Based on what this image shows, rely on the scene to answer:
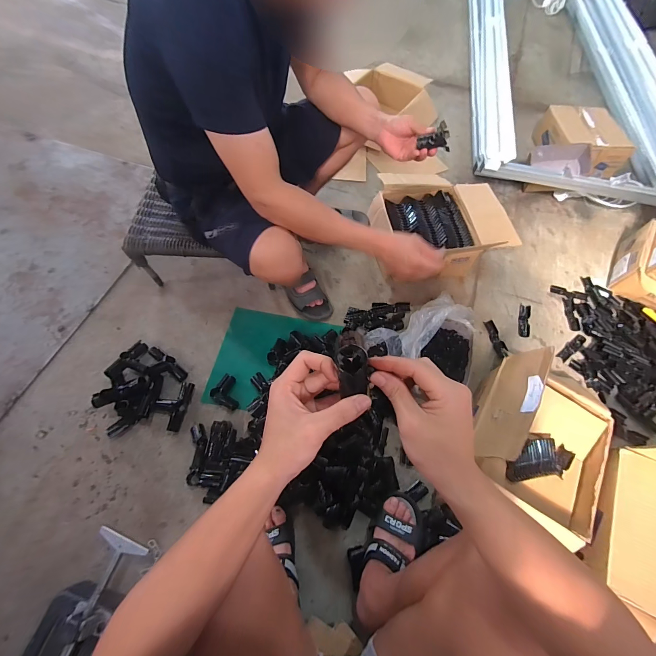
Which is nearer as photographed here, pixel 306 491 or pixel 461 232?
pixel 306 491

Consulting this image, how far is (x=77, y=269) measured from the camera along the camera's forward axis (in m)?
1.061

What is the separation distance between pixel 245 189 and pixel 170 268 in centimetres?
59.2

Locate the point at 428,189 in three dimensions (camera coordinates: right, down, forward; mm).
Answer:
(370, -508, 1147)

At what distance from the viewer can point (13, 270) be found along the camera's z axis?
39.89 inches

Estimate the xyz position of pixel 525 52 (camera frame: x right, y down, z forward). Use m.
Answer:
(1.209, -1.685, 1.917)

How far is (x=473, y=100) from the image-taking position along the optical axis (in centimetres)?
150.4

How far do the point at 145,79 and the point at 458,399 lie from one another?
29.92 inches

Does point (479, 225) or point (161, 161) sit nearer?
point (161, 161)

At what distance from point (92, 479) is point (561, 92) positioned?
2.530 m

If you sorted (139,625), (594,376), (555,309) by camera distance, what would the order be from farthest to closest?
(555,309) > (594,376) > (139,625)

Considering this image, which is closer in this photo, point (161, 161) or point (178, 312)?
point (161, 161)

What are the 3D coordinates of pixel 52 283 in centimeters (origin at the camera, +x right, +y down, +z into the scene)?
(-90.7, -14.8, 102.8)

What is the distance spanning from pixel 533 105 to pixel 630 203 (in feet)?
2.082

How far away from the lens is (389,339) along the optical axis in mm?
944

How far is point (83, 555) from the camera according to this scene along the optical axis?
690 millimetres

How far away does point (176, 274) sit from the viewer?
1.063 m

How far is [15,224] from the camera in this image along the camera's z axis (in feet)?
3.683

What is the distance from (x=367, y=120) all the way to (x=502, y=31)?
1.538 metres

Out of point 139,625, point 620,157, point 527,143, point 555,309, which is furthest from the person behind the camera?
point 527,143

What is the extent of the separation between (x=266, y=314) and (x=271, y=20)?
2.277 ft

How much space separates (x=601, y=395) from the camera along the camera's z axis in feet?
3.040

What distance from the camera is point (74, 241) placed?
1.101 m
